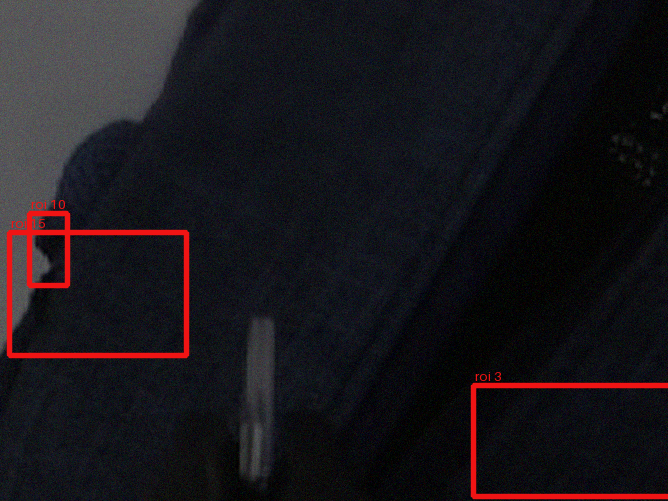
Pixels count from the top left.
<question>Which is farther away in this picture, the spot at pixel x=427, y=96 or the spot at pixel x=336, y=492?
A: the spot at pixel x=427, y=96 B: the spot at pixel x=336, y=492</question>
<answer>A: the spot at pixel x=427, y=96</answer>
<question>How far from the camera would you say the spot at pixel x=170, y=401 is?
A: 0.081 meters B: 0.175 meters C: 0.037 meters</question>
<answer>B: 0.175 meters</answer>
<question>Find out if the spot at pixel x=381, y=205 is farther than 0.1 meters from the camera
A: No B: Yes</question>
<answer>B: Yes</answer>
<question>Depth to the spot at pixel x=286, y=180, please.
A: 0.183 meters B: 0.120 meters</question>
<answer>A: 0.183 meters</answer>
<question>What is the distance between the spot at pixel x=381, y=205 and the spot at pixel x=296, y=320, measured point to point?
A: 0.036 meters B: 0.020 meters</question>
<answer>B: 0.020 meters</answer>
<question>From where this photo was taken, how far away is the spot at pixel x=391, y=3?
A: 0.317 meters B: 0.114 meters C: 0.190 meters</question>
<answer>C: 0.190 meters</answer>
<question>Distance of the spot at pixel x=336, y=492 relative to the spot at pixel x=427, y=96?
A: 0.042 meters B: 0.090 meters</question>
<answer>B: 0.090 meters</answer>
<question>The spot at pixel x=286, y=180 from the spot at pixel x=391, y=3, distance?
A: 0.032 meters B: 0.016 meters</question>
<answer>A: 0.032 meters</answer>
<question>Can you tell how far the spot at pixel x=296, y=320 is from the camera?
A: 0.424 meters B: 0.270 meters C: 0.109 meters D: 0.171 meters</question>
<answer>D: 0.171 meters</answer>
